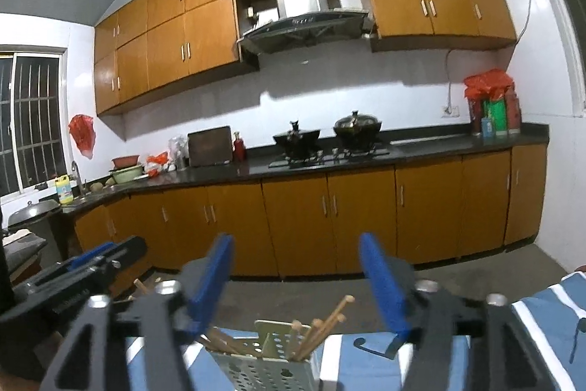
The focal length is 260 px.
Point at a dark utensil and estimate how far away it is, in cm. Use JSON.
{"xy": [358, 131], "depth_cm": 147.7}
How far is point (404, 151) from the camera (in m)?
1.423
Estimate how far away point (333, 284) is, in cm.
151.0
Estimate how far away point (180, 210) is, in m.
1.614
